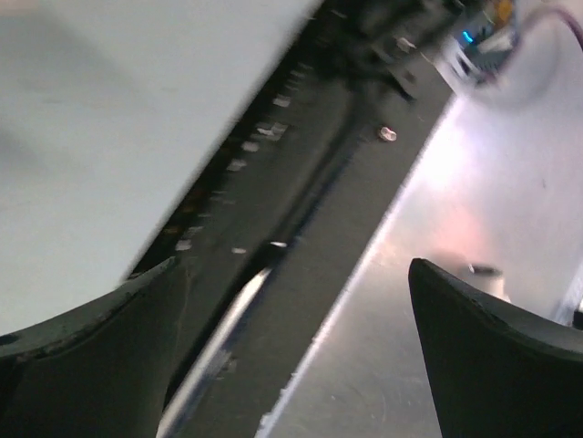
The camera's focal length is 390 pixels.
* **the spot at pixel x=61, y=292 range from camera:** 19.2 cm
* **depth at the spot at pixel x=268, y=318:** 25.2 cm
* **distance camera to the spot at pixel x=338, y=267:** 27.4 cm
* **farther target (the spot at pixel x=182, y=78, the spot at pixel x=434, y=89):** the spot at pixel x=434, y=89
* **the spot at pixel x=102, y=157 distance from viewpoint:** 19.0 cm
